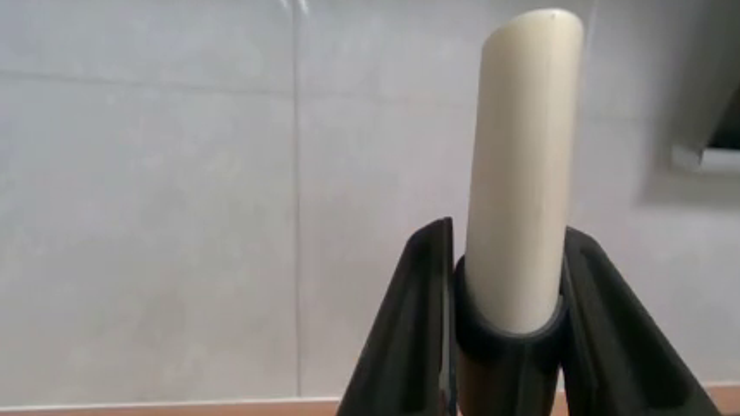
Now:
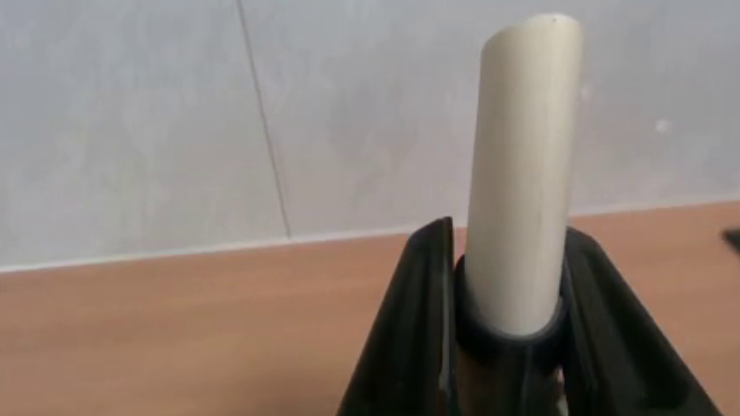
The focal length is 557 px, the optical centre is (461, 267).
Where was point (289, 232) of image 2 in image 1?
[297, 389]
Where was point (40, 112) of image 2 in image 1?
[107, 277]
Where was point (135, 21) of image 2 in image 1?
[207, 217]
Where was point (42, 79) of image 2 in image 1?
[117, 252]
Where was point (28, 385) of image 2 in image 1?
out of view
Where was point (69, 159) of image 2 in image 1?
[120, 314]
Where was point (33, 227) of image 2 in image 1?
[70, 369]
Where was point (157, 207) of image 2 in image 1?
[184, 358]
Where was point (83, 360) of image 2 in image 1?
out of view
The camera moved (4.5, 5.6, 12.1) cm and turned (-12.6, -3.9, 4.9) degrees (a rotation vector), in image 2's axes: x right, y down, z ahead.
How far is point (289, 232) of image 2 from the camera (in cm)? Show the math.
In image 1: (297, 389)
Lens distortion: small
Without the rotation = (297, 389) rotated by (12.6, 3.9, -4.9) degrees = (346, 275)
Parallax in x = 346 - 289 = 57 px
Pixels from centre = 346 - 461 = -115 px
Depth = (focal length * move right - pixels from centre * move ahead) / parallax = (557 * 4.5 - (-115) * 12.1) / 57 = (2506.5 - (-1391.5)) / 57 = 3898 / 57 = 68.4 cm
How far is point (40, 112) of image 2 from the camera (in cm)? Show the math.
In image 1: (107, 277)
Lens distortion: too large to triangulate
Depth ≈ 55.0 cm
